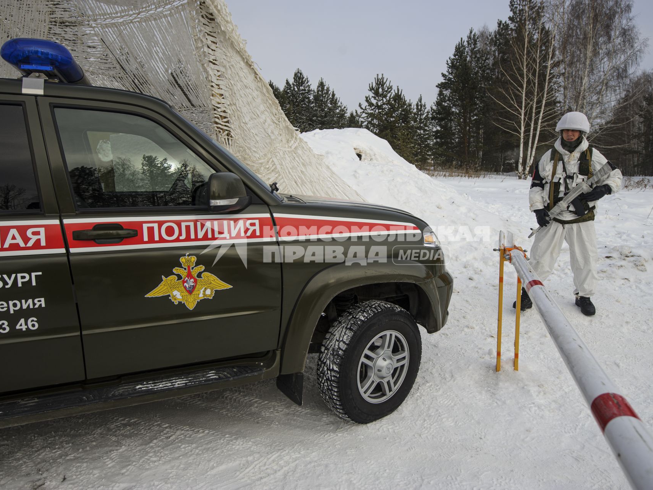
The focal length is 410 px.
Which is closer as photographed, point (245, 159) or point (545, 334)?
point (545, 334)

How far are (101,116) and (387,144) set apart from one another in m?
10.3

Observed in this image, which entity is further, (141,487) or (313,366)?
(313,366)

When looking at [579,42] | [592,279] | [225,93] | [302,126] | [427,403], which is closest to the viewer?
[427,403]

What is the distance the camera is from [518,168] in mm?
20006

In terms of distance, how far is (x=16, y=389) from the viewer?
6.47ft

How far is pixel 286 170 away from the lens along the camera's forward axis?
6023 millimetres

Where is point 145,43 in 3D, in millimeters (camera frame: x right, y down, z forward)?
(-2071, -2300, 4822)

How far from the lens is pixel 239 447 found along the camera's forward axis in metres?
2.45

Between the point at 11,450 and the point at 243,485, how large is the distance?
54.7 inches

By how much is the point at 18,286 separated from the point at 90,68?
404 cm

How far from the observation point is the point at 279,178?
5.87 meters

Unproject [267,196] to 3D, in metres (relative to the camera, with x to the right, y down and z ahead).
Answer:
(-0.33, -0.27, 2.34)

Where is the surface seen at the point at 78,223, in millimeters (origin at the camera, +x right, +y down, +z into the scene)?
(-1161, -99, 1987)

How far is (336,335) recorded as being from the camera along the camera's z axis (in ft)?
8.24

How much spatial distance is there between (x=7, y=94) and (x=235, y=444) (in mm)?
2138

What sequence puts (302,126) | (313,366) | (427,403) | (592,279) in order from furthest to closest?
(302,126)
(592,279)
(313,366)
(427,403)

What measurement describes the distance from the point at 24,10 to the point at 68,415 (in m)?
4.72

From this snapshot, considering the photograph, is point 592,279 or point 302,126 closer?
point 592,279

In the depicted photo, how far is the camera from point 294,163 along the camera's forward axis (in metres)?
6.19

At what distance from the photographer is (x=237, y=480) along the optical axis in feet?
7.10

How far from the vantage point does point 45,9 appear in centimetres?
459

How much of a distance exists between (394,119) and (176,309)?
2727 centimetres
